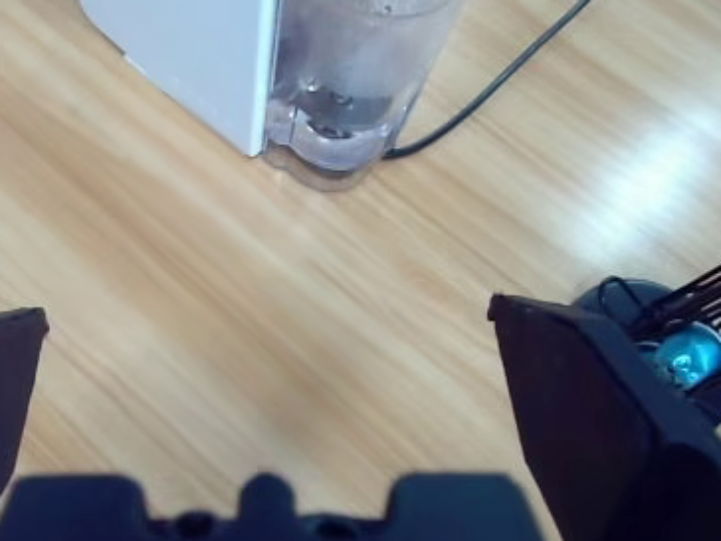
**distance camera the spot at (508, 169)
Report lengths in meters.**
around 0.453 meters

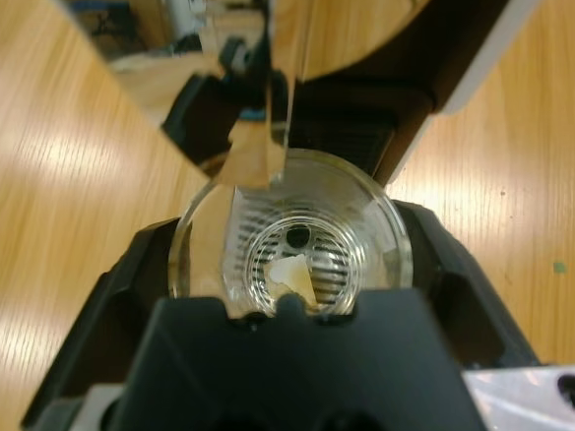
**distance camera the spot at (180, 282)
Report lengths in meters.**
around 0.097 meters

